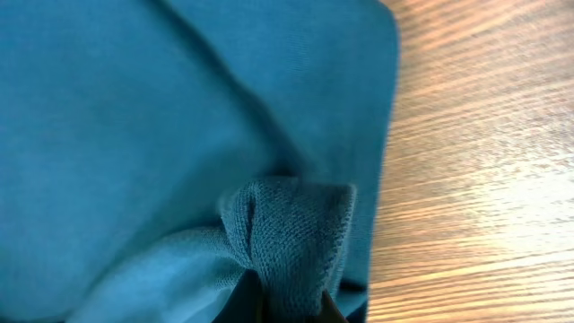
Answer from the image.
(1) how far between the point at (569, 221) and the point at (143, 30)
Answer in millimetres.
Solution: 231 millimetres or so.
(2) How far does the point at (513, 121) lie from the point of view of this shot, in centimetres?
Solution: The camera is 13.1 centimetres from the point at (513, 121).
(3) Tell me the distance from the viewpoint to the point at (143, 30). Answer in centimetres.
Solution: I'd estimate 14.2 centimetres.
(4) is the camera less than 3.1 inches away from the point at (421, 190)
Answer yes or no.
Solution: no
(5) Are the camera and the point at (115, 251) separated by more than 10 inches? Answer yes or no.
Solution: no
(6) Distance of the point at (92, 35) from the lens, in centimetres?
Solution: 14.7 centimetres or so.
